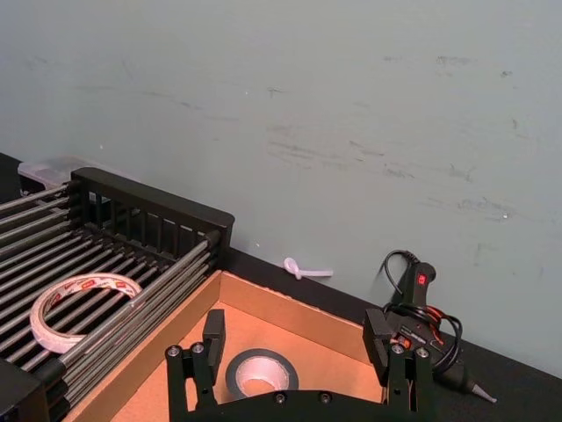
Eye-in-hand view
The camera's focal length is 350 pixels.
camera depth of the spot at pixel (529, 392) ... 347 mm
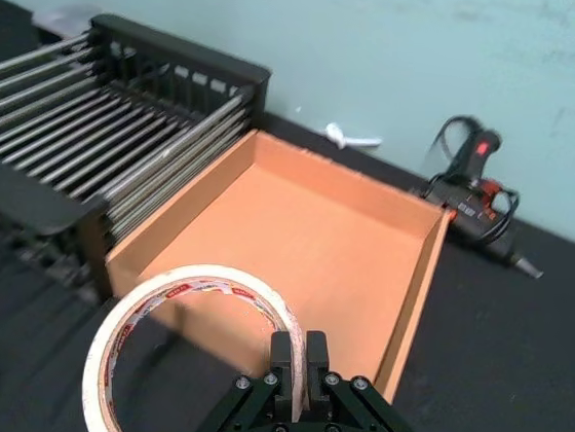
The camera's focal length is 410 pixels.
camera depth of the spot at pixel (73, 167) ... 372 mm
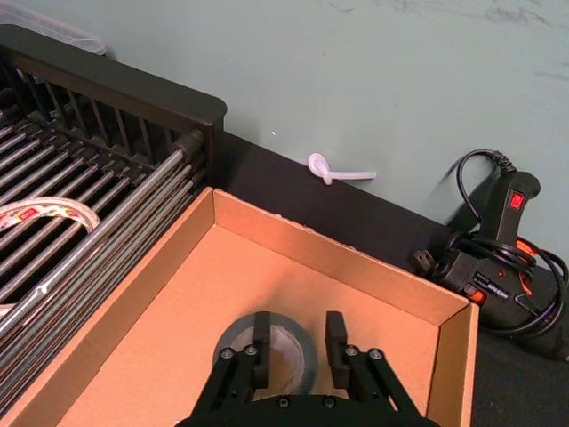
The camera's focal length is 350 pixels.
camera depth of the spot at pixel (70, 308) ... 179 mm
